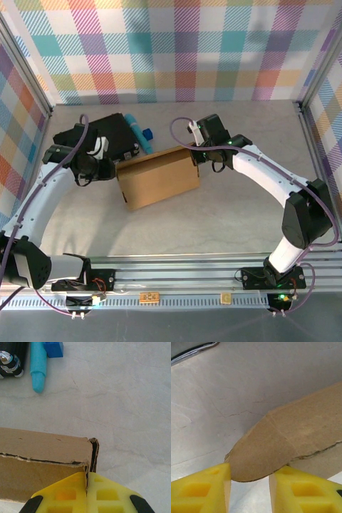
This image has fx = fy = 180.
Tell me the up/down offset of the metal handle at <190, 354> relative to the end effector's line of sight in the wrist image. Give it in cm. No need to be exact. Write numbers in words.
Three centimetres up

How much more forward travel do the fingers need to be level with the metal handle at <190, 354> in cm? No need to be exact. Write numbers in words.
Eighteen centimetres

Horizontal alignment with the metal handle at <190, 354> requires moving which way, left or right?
Left

